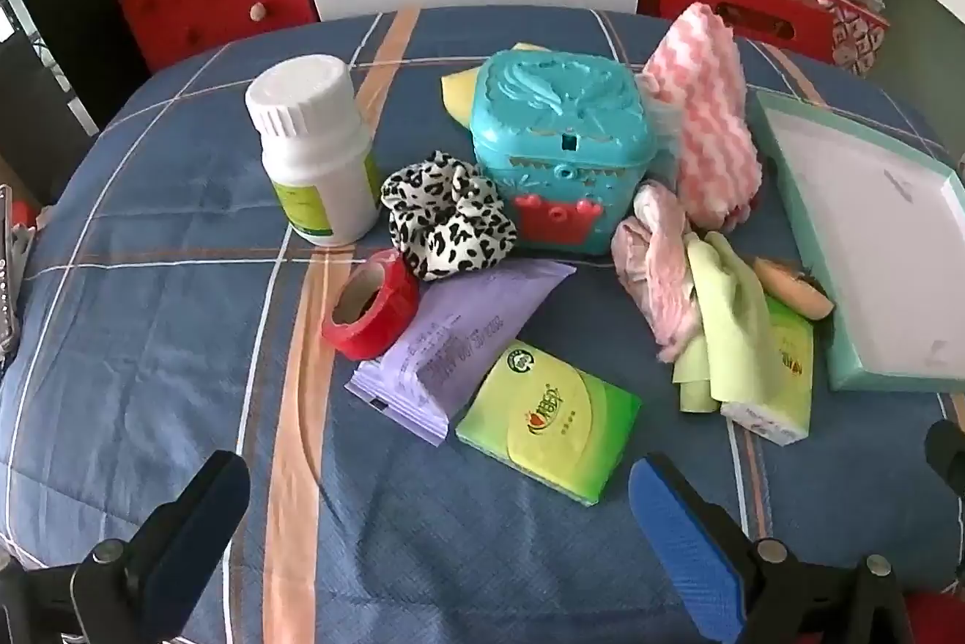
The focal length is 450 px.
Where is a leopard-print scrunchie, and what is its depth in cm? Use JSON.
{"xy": [447, 216], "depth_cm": 19.7}
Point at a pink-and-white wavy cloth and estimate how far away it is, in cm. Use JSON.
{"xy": [707, 116], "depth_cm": 20.4}
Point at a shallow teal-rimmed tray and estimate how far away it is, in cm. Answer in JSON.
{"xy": [799, 168], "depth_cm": 24.1}
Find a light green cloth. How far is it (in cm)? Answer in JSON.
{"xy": [729, 329], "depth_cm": 14.3}
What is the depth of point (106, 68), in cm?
44.5
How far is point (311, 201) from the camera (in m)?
0.217
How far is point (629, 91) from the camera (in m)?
0.172
